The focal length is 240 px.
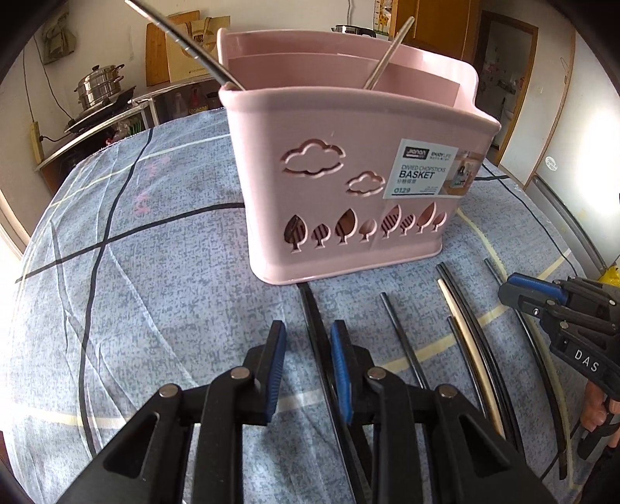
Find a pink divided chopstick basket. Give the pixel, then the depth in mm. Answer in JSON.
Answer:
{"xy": [349, 186], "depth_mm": 103}

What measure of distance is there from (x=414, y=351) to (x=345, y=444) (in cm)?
6.4

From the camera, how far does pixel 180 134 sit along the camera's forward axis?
0.929 feet

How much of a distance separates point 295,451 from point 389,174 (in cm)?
13.8

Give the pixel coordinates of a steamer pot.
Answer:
(101,85)

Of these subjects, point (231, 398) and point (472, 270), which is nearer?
point (231, 398)

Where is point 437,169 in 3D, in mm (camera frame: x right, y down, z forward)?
(67, -50, 102)

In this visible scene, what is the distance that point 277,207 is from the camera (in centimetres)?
10.5

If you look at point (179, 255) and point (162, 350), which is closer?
point (162, 350)

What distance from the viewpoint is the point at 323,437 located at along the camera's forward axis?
0.09 meters

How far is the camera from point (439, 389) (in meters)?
0.07

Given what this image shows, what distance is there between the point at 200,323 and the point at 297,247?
0.231 feet

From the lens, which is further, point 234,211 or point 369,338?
point 234,211

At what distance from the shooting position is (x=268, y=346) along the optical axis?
3.83 inches

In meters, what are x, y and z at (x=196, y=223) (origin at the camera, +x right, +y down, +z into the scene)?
(-0.086, -0.033, 0.171)

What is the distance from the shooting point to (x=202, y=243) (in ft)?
0.53

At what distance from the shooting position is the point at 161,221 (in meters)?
0.17

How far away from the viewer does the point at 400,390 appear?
0.07 meters

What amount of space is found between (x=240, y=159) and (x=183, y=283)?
92 millimetres
